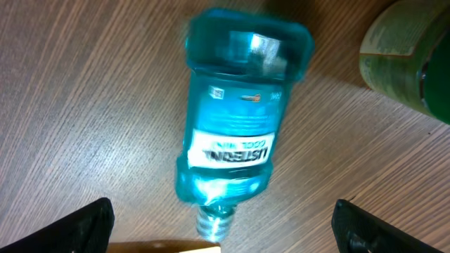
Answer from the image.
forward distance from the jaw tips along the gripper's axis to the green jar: 2.1 in.
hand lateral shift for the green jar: Right: 3.7 in.
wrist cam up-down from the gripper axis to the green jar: Up: 2.3 in.
